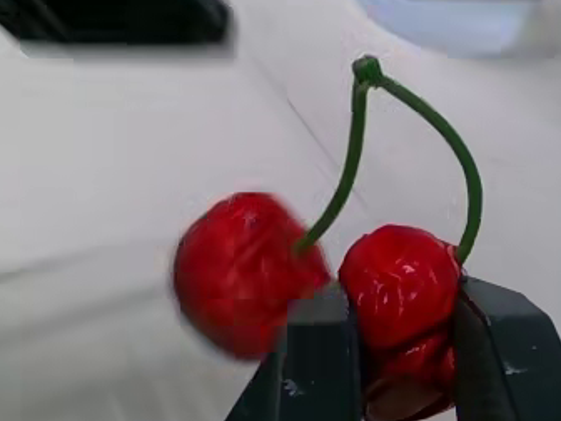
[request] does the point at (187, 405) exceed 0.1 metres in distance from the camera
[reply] Yes.
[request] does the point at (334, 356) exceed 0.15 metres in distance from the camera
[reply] No.
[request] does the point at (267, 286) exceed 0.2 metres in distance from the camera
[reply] No.
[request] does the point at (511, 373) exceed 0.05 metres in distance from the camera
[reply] Yes.
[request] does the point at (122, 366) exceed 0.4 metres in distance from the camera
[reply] No.
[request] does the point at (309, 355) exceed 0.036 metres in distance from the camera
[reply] Yes.
